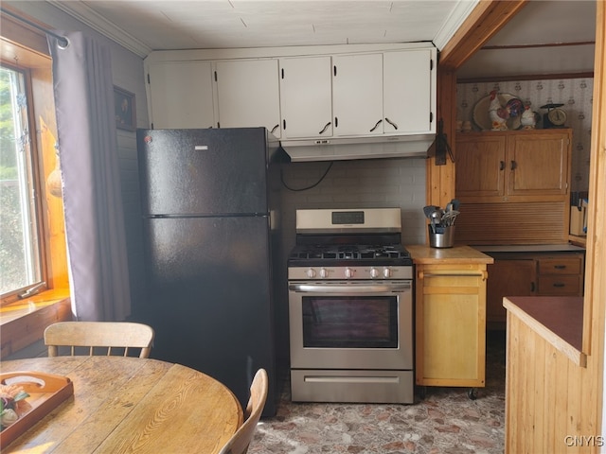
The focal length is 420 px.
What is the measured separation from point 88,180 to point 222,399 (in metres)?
1.28

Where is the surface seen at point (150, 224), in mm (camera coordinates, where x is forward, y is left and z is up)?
(2363, 869, 13)

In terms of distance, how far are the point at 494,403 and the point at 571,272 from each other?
1434 mm

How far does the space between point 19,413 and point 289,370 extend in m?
2.15

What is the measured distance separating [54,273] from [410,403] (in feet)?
7.06

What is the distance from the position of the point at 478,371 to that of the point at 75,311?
2.30 m

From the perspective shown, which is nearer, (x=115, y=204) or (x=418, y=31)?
(x=115, y=204)

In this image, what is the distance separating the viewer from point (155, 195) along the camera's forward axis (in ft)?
7.70

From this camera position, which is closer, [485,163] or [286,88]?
[286,88]

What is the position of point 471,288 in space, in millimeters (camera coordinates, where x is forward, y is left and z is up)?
(2555, -1032, -375)

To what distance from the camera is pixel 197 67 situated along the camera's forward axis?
2.83 m

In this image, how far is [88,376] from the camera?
136 cm

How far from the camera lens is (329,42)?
2.73 meters

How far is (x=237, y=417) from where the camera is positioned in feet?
3.59

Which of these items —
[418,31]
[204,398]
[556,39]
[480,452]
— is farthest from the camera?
[556,39]

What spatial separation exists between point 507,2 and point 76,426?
224cm

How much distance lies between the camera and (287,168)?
10.6ft

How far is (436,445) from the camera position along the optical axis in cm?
216

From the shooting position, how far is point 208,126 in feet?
9.41

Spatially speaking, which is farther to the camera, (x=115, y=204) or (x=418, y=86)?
(x=418, y=86)

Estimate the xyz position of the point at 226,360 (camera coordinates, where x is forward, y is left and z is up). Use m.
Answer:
(2.43, 0.45, -0.78)

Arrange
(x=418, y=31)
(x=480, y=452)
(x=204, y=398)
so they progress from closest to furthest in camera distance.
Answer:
(x=204, y=398)
(x=480, y=452)
(x=418, y=31)

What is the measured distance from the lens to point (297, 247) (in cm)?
293
